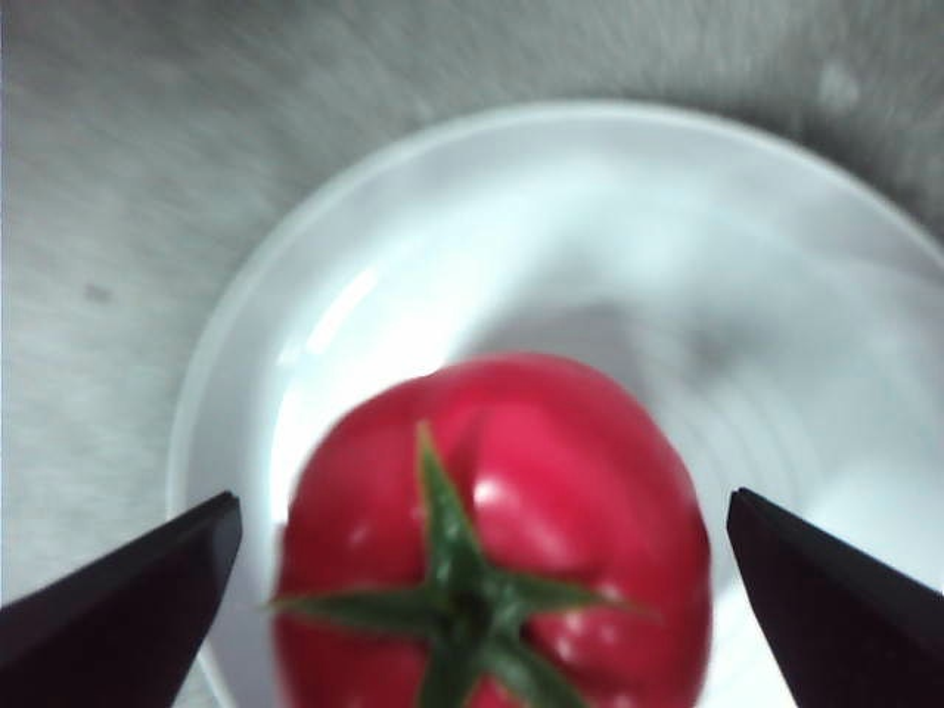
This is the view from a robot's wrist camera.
What planar nudge makes the fingers point straight at the plate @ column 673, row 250?
A. right 39 millimeters and up 41 millimeters
B. left 39 millimeters and down 41 millimeters
C. right 39 millimeters and down 41 millimeters
D. left 39 millimeters and up 41 millimeters
A
how far ahead of the gripper tips is the plate along its axis
A. 8 millimeters
B. 75 millimeters
C. 35 millimeters
D. 16 millimeters
C
Fingertips to the tomato: how far?
A. 30 millimeters
B. 42 millimeters
C. 59 millimeters
A
